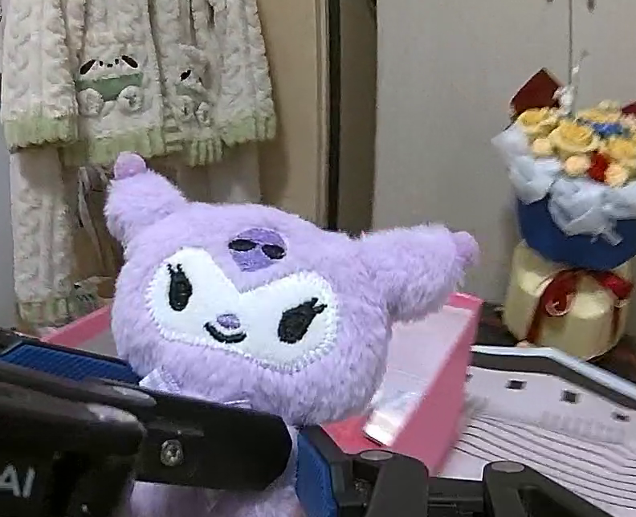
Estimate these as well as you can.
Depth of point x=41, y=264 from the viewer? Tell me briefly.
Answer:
The camera sees point x=41, y=264 at a depth of 102 centimeters.
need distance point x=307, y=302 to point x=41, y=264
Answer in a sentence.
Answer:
The segment joining point x=307, y=302 and point x=41, y=264 has a length of 101 centimeters.
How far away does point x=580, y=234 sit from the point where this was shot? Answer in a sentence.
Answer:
As far as I can tell, point x=580, y=234 is 73 centimeters from the camera.
